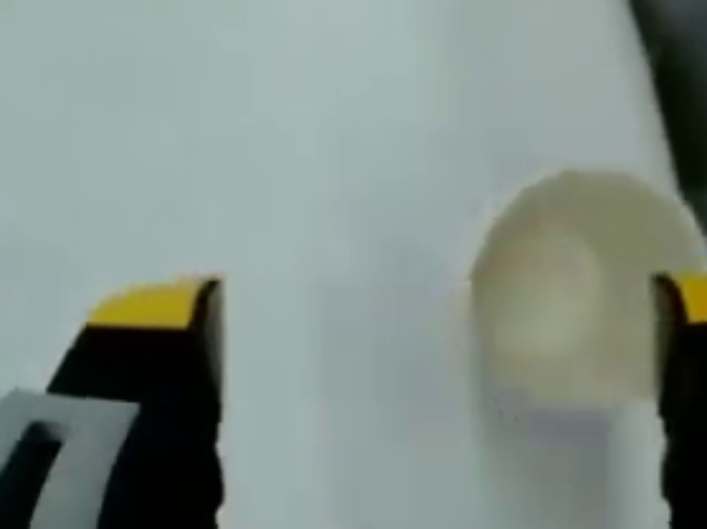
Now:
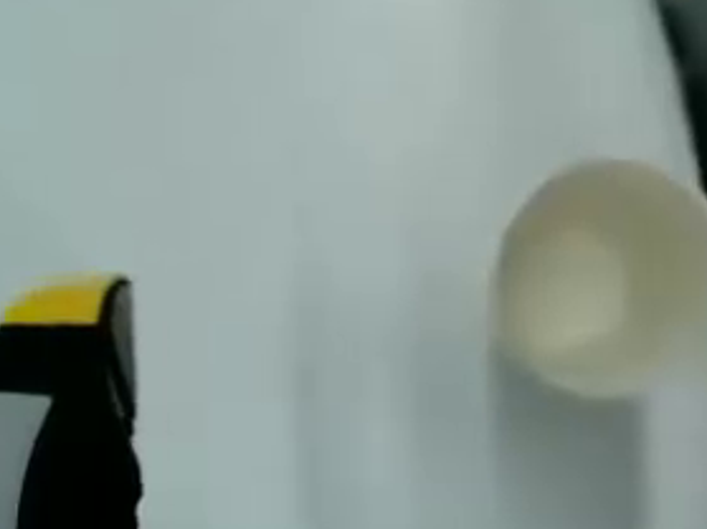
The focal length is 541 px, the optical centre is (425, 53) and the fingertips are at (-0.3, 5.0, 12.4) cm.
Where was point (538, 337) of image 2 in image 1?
[516, 350]
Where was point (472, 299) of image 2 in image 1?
[450, 307]
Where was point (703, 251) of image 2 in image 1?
[678, 256]
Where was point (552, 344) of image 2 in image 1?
[529, 356]
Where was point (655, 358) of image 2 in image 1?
[630, 368]
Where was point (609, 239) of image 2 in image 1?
[584, 252]
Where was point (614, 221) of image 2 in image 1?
[589, 234]
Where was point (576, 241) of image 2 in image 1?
[551, 257]
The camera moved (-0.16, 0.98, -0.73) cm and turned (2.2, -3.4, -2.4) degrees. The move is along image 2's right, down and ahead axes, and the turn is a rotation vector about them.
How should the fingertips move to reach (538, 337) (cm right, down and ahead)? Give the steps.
Match in image 1: (516, 350)
Lens distortion: too large to triangulate
Estimated depth ≈ 13.9 cm
Right of the camera ≈ 3.3 cm
Down from the camera ≈ 8.3 cm
From the fingertips = (right, down, depth) - fingertips = (3.3, 8.3, 13.9) - (-0.3, 5.0, 12.4) = (3.6, 3.3, 1.5) cm
Between the fingers? no
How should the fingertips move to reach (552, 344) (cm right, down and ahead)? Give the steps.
Match in image 1: (529, 356)
Lens distortion: too large to triangulate
Estimated depth ≈ 13.9 cm
Right of the camera ≈ 3.7 cm
Down from the camera ≈ 8.5 cm
From the fingertips = (right, down, depth) - fingertips = (3.7, 8.5, 13.9) - (-0.3, 5.0, 12.4) = (4.0, 3.5, 1.5) cm
Between the fingers? no
